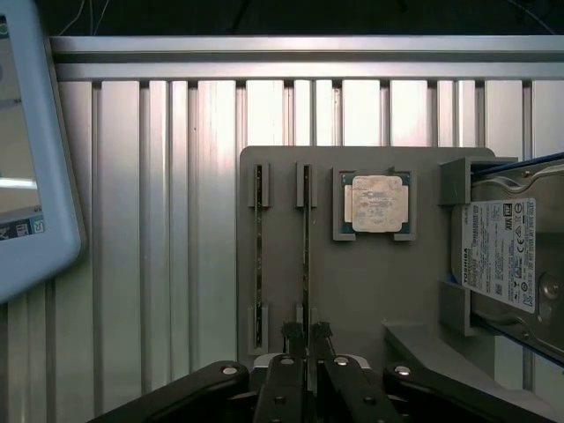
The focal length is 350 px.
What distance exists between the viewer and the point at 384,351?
0.910 feet

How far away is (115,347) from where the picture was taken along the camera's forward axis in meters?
0.283

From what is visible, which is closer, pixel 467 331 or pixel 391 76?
pixel 467 331

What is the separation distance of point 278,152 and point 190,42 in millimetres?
117

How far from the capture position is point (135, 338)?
28.3cm

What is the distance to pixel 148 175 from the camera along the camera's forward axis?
286 millimetres

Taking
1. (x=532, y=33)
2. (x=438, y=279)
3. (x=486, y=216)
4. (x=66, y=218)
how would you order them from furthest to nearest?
(x=532, y=33), (x=438, y=279), (x=66, y=218), (x=486, y=216)

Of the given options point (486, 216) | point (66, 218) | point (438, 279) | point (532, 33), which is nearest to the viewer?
point (486, 216)

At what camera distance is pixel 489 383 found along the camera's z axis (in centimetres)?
16.8

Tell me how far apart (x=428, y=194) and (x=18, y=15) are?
0.340 m

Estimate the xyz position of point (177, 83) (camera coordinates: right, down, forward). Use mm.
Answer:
(-86, -110, 287)

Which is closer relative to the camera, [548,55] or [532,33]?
[548,55]

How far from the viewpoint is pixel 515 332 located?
0.662 ft

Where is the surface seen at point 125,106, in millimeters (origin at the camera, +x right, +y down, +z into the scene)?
(-129, -91, 285)

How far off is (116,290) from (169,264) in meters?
0.048

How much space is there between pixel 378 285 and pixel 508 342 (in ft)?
0.397

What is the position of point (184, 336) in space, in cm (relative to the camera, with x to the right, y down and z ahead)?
(-7.9, 9.9, 28.4)

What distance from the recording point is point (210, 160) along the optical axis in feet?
0.936

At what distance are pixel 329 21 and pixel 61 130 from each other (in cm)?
103.9

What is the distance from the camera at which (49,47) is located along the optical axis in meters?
0.271

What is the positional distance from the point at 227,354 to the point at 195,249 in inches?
3.54

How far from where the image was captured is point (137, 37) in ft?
0.936
